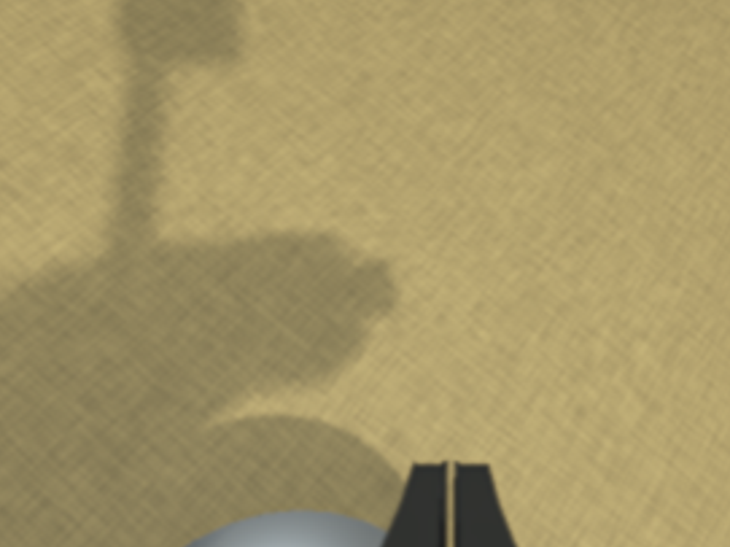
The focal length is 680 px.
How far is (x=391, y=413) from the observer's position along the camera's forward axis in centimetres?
25.9

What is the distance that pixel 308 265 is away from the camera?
0.922ft

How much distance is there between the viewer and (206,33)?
32.5cm

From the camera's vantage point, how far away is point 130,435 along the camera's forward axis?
0.810 ft

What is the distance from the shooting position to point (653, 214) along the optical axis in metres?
0.312

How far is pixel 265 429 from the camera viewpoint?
0.827 feet

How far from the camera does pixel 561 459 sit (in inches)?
10.17

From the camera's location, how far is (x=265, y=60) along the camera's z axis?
32.2 cm

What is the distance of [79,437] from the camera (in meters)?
0.245
